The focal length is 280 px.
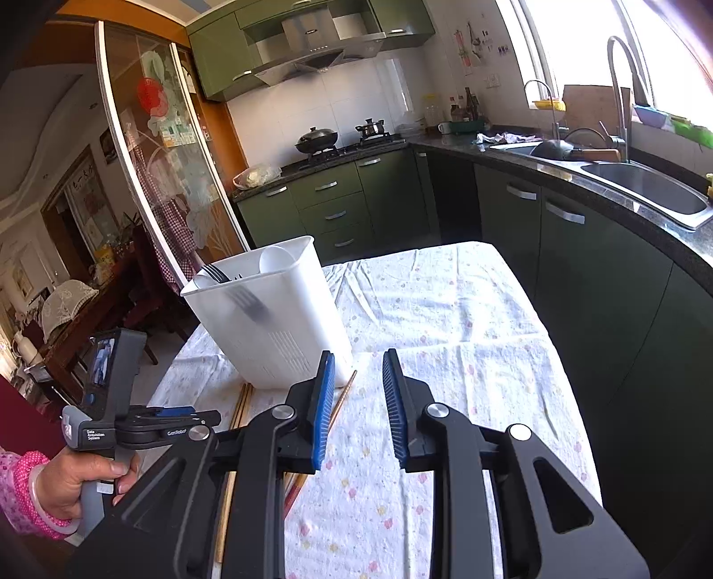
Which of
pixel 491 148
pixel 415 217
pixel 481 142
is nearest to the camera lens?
pixel 491 148

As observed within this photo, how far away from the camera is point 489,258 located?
1.373ft

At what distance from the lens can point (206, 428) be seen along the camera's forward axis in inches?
2.60

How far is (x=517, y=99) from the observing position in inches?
40.25

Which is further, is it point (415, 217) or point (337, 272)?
point (415, 217)

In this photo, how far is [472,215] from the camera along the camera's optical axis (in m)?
1.067

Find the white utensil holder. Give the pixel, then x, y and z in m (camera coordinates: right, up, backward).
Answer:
(276, 311), at (-0.068, -0.015, -0.235)

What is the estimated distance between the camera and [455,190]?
3.827 feet

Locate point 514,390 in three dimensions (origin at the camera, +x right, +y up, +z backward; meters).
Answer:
(0.158, -0.095, -0.226)

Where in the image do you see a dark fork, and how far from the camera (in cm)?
[219, 272], 28.5 cm

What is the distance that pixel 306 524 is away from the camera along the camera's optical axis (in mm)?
173

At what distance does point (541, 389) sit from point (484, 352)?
3.15 inches

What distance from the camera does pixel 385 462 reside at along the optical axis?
0.211 metres

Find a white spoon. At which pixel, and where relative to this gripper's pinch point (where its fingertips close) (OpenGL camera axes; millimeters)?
[275,258], offset (-80, 72, -136)

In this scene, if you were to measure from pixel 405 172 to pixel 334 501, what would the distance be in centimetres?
186.9

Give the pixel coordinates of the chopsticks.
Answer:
(339, 401)

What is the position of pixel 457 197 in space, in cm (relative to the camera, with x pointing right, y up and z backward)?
(48.7, 45.6, -118.3)

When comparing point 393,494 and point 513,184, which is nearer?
point 393,494

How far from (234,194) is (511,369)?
1991 mm

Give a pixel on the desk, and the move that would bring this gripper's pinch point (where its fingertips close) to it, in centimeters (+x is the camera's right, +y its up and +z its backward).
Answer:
(446, 311), offset (12.0, 1.4, -22.1)

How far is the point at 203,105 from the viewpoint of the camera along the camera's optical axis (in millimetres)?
1445

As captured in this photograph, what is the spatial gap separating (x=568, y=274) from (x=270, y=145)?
2300 mm
